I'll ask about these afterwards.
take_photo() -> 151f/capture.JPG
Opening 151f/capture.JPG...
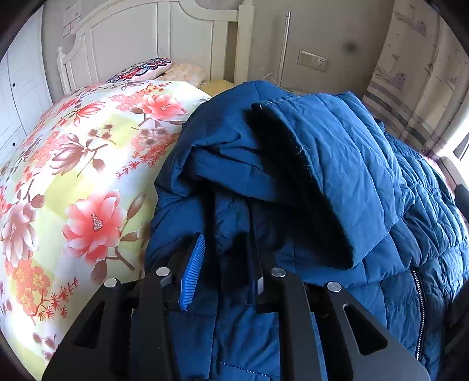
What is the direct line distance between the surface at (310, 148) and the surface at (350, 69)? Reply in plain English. Around 1073 millimeters, point to point.
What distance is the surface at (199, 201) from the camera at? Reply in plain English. Depth: 128 millimeters.
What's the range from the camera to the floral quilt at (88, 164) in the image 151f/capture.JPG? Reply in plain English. The depth is 165 millimeters.
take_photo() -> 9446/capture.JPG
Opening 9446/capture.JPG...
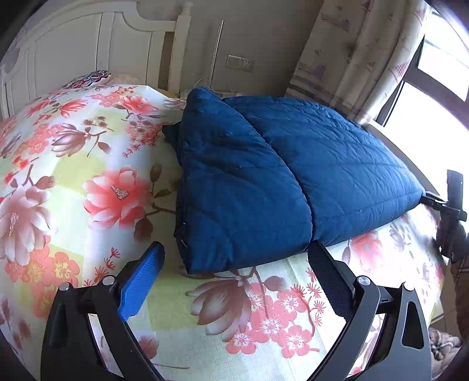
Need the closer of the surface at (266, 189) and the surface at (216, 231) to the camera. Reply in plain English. That would be the surface at (216, 231).
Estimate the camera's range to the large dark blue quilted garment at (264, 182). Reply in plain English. It's roughly 132 millimeters from the lens.
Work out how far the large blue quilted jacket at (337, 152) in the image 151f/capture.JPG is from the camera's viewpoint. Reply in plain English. Approximately 96 millimeters.
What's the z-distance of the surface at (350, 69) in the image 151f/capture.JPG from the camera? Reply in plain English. Around 678 millimeters.
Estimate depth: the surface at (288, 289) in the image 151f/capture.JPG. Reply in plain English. Its depth is about 65 millimeters.
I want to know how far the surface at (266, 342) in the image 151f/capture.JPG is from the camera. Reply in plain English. That's 82 millimeters.
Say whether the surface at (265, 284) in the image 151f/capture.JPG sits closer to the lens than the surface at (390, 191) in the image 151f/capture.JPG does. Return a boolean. true
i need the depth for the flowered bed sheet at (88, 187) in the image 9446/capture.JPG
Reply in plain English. Approximately 138 millimeters.
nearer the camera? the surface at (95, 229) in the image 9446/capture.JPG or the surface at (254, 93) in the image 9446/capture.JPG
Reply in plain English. The surface at (95, 229) in the image 9446/capture.JPG is nearer.
